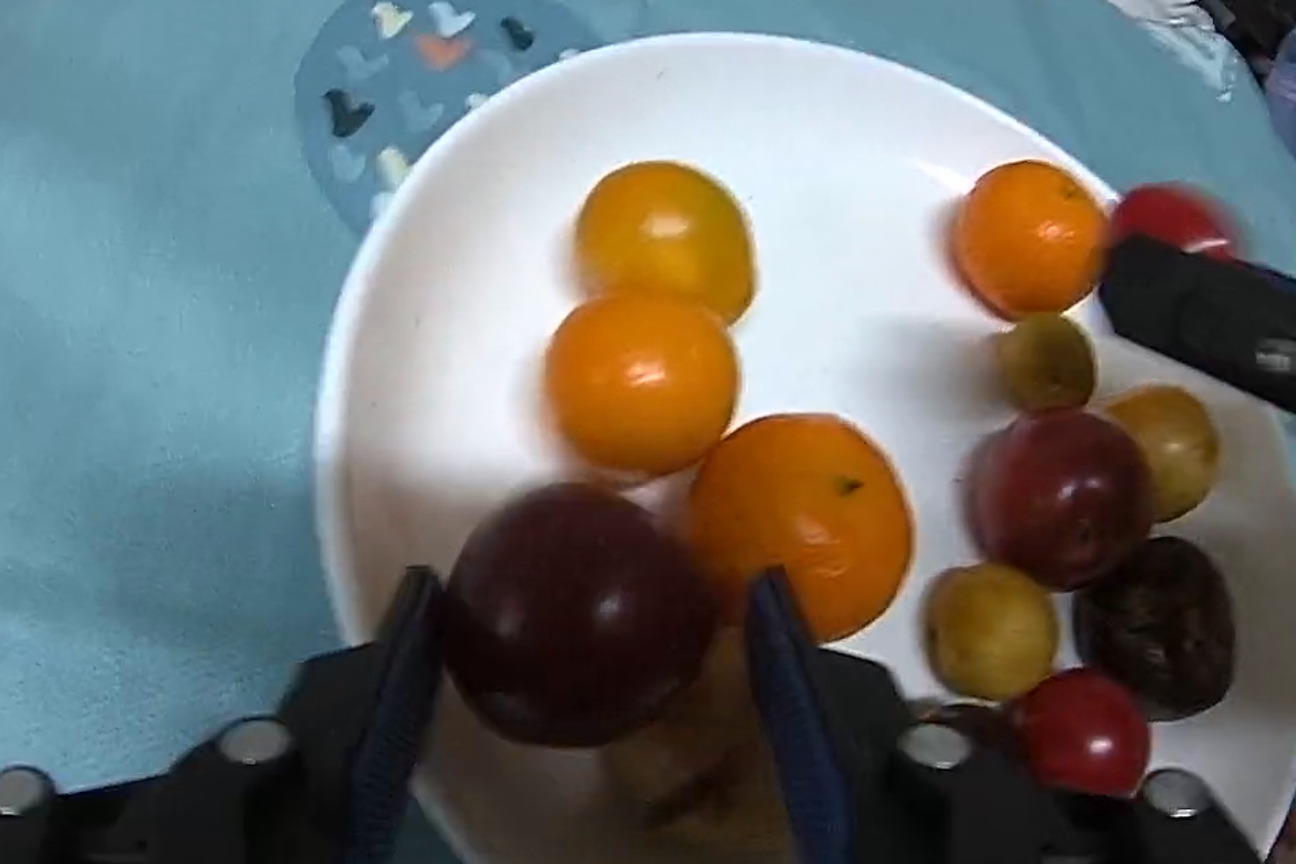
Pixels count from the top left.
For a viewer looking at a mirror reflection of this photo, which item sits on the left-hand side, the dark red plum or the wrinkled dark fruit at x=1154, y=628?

The wrinkled dark fruit.

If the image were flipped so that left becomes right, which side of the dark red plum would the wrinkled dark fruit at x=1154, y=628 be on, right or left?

Left.

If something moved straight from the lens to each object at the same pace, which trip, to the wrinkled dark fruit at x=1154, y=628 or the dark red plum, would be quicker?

The dark red plum.

